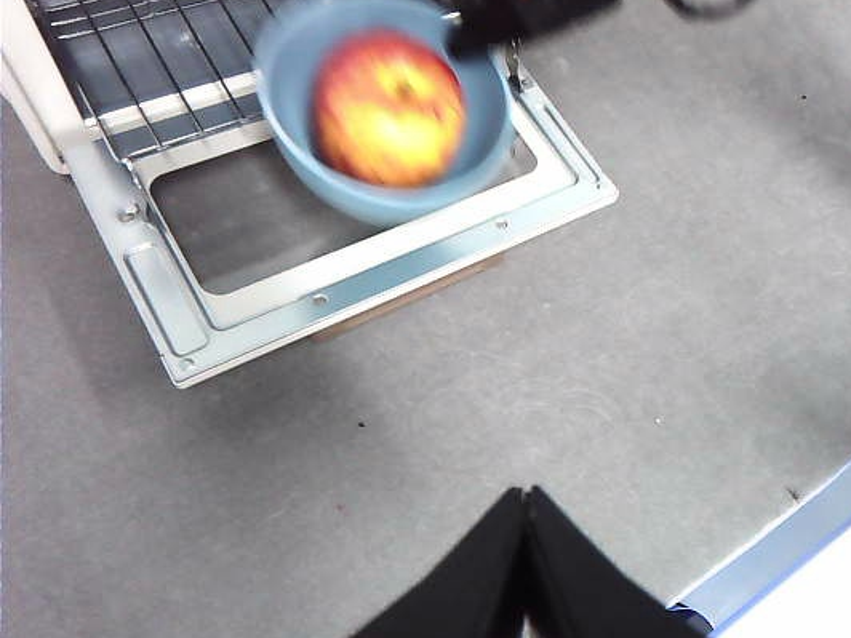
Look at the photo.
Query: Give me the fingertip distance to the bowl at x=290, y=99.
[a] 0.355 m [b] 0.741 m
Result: [a] 0.355 m
